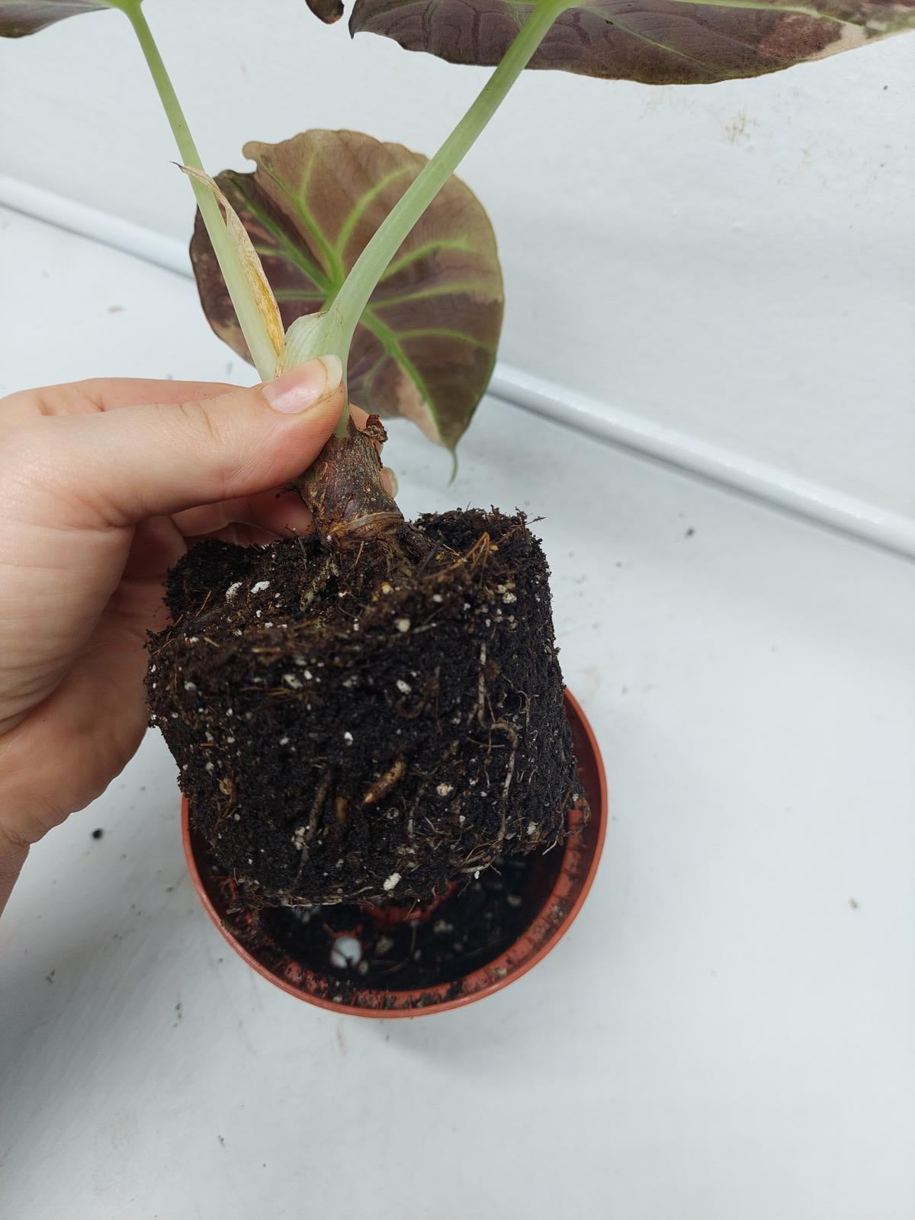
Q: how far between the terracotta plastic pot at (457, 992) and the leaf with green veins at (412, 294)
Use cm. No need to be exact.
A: approximately 18 cm
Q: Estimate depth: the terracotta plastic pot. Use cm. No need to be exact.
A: approximately 25 cm
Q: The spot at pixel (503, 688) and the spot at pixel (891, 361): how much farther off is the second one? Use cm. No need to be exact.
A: approximately 12 cm
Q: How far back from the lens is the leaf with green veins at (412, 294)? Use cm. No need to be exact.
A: approximately 29 cm
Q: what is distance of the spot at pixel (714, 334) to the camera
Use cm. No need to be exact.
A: approximately 34 cm
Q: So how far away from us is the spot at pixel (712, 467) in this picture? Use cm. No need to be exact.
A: approximately 36 cm
